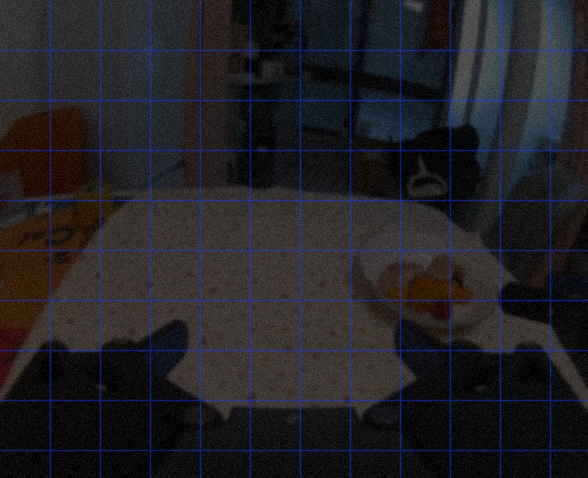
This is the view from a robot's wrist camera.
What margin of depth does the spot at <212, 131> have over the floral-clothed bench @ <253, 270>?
34.6 in
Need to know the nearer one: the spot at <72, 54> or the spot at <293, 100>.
the spot at <72, 54>
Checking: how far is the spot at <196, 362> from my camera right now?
11.2 in
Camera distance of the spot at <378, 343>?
13.0 in
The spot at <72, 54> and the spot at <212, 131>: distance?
28.1 in
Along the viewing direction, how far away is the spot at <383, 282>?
15.6 in
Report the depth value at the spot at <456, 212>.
54.4 in
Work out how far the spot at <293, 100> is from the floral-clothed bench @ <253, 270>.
90.5 in
